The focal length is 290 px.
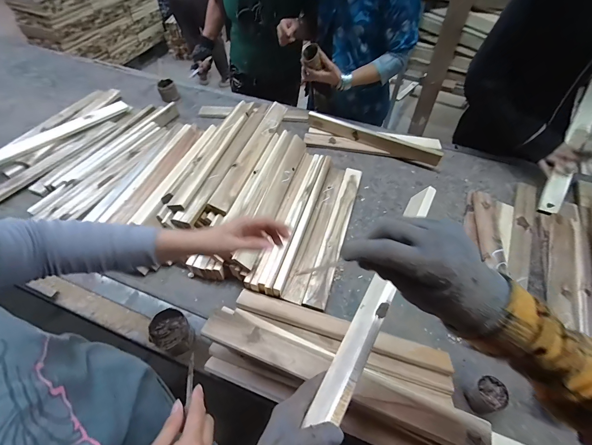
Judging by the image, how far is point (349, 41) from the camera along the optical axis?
3.110 feet

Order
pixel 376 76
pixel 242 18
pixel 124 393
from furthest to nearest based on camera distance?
pixel 242 18, pixel 376 76, pixel 124 393

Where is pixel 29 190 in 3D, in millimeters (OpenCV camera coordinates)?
(-772, -94, 828)

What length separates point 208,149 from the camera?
31.16 inches

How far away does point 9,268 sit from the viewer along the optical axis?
33.8 cm

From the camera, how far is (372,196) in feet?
2.803

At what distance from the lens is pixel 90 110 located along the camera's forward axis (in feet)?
3.391

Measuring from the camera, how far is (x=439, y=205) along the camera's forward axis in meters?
0.836

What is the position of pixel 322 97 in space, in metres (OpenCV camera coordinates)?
(0.106, -0.506, 1.158)

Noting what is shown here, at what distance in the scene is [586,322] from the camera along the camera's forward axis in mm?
607

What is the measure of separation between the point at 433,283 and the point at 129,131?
3.481 ft

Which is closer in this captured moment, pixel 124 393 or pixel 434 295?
pixel 434 295

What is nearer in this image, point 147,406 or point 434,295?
point 434,295

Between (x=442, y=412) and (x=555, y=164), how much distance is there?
841mm

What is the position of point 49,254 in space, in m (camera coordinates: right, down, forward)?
(-0.329, 0.042, 0.381)

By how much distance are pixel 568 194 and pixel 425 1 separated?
1.138 m

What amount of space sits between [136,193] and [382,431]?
747mm

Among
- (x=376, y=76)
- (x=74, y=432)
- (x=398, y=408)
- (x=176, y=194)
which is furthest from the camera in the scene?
(x=376, y=76)

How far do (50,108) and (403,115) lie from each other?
2315 mm

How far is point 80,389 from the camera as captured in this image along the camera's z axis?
0.321m

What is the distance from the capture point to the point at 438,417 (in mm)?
432

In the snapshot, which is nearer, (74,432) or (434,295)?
(434,295)
